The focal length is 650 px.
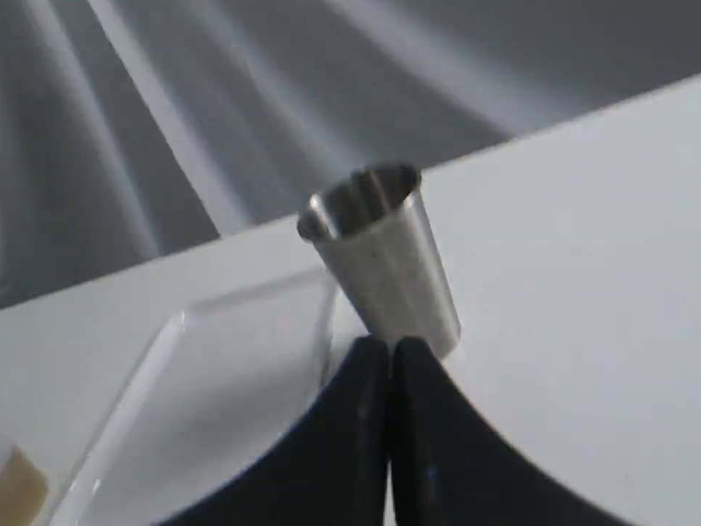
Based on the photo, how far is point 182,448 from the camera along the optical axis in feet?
1.679

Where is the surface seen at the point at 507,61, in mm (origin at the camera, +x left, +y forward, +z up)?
(-306, 1257, 393)

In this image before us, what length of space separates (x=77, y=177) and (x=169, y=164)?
237 mm

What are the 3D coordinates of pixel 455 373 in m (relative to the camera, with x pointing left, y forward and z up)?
(-0.074, 0.462, -0.079)

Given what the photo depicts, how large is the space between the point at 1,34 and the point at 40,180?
0.336 meters

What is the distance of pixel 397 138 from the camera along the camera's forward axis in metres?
1.374

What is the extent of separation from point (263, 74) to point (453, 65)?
38.9 centimetres

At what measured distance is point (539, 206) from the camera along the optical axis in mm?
604

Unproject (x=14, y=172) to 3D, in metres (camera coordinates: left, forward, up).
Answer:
(0.789, 1.588, 0.214)

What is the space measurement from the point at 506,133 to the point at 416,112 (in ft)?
0.628

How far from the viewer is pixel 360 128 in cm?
137.5

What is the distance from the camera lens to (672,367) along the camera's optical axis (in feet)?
1.296

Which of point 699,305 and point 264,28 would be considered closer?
point 699,305

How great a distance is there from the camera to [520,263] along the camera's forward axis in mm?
543

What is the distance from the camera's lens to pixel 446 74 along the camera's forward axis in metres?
1.287

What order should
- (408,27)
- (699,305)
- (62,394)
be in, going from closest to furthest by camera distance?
(699,305) → (62,394) → (408,27)

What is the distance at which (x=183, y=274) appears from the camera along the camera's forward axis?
0.773 metres

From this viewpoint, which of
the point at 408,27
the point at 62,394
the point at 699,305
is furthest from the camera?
the point at 408,27

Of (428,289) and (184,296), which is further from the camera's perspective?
(184,296)

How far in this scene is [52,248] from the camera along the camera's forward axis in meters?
1.692

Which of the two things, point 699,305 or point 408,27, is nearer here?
point 699,305

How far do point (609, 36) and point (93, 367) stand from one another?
3.467 feet

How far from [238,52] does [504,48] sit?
0.531 meters
